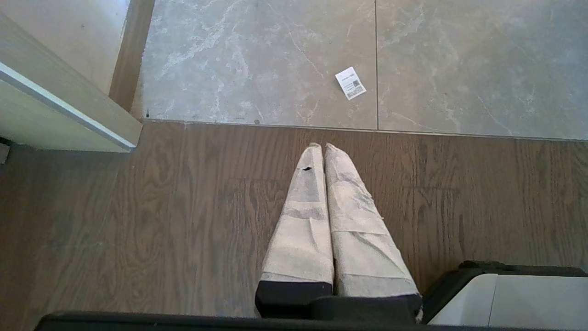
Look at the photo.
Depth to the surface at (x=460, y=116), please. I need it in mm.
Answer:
705 millimeters from the camera.
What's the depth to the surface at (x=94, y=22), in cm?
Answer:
Depth: 60.7 centimeters.
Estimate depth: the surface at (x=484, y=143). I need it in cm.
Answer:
Approximately 68.6 centimeters.
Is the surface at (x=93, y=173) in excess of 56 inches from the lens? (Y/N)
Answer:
N
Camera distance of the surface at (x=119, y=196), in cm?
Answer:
I'd say 66.8 centimeters.
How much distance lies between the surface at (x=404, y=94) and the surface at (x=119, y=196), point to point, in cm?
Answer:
Just about 70.6 centimeters.
